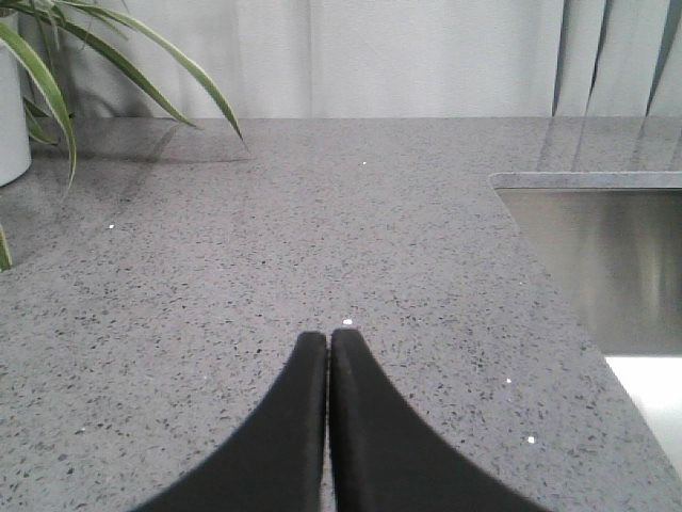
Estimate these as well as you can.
* **point x=108, y=43 depth (from camera):** 24.7 inches
* **camera distance point x=101, y=78 minus point x=88, y=280:** 12.6 inches
* **viewer distance to point x=286, y=486:** 2.4 inches
* **point x=128, y=61 depth:** 23.1 inches
